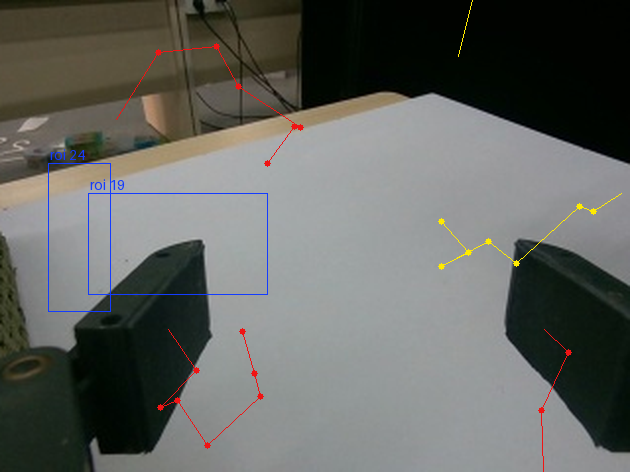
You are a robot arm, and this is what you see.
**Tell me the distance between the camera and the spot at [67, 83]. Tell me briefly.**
The camera depth at the spot at [67, 83] is 149.4 cm.

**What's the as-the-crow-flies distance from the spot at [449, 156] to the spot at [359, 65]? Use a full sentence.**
The straight-line distance between the spot at [449, 156] and the spot at [359, 65] is 106.7 cm.

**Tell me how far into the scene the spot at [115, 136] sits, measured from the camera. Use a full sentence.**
The spot at [115, 136] appears at a camera distance of 201.5 cm.

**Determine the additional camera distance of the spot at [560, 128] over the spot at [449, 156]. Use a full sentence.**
In this image, the spot at [560, 128] is behind the spot at [449, 156] by roughly 52.4 cm.

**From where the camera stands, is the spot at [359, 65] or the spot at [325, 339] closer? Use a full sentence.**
Of the spot at [325, 339] and the spot at [359, 65], the one nearer the lens is the spot at [325, 339].

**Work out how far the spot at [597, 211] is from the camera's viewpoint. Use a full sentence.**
The distance between the lens and the spot at [597, 211] is 41.9 cm.

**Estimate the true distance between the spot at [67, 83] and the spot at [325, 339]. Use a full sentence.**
The vector from the spot at [67, 83] to the spot at [325, 339] has a length of 160.2 cm.

